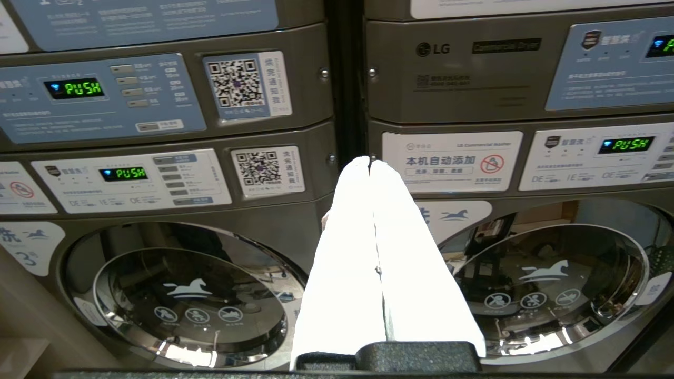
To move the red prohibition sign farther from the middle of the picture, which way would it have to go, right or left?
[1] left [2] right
2
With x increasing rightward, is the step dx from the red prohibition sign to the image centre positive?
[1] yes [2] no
2
